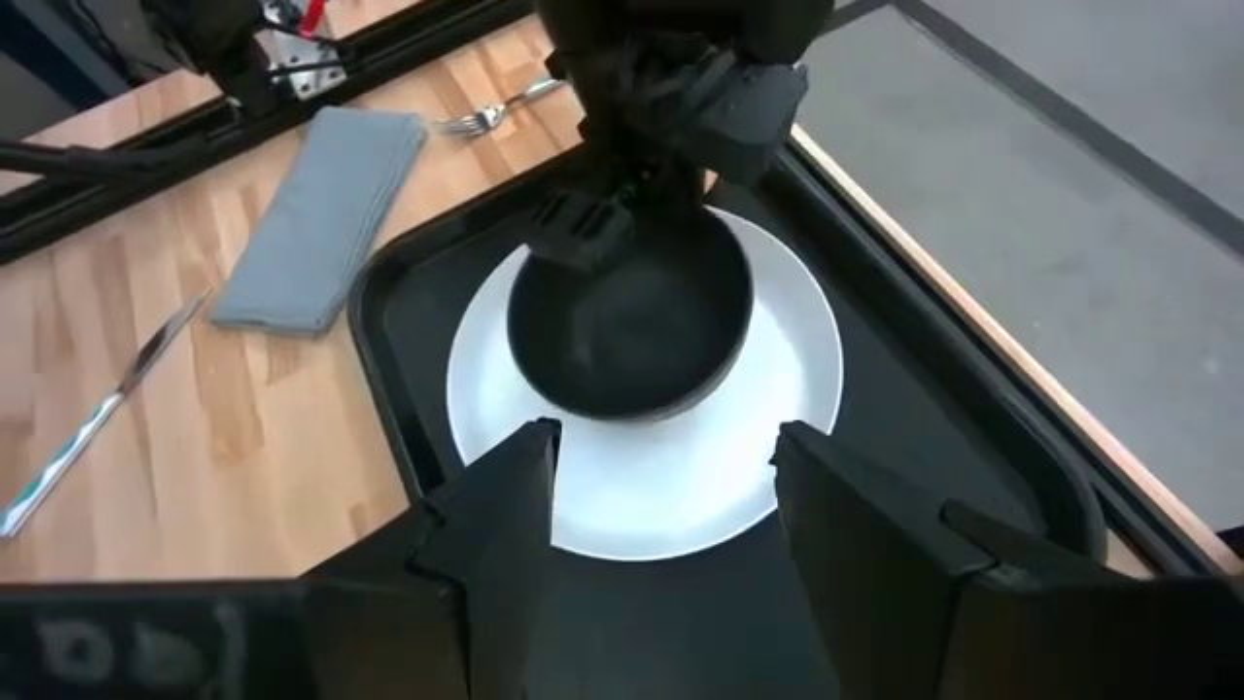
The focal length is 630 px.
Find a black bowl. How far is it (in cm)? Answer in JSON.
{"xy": [628, 331], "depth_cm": 42.7}
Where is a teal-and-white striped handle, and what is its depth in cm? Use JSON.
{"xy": [35, 489], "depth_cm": 47.6}
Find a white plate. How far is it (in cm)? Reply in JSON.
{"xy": [663, 489], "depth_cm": 39.8}
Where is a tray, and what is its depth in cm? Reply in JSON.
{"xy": [685, 629], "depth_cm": 36.2}
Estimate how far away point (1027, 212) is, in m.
1.402
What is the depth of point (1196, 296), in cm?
125.1
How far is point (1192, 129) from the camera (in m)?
1.441
